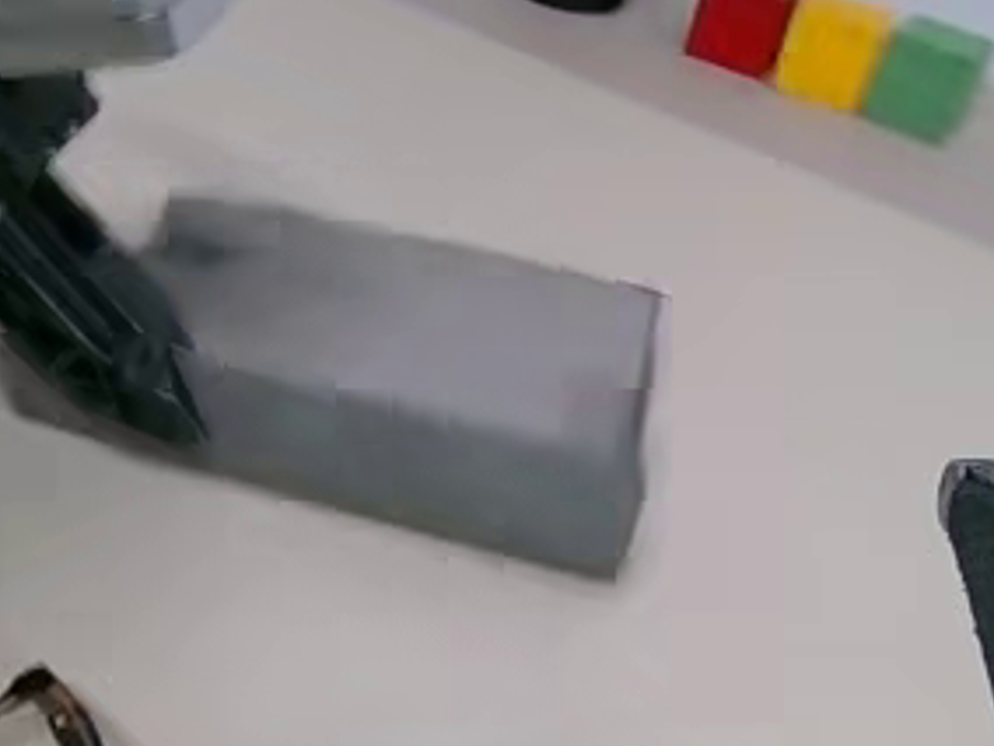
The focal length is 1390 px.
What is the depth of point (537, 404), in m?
0.32
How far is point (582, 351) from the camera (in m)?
0.35
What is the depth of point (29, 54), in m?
0.26
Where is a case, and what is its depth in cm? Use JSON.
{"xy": [404, 429], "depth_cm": 31.3}
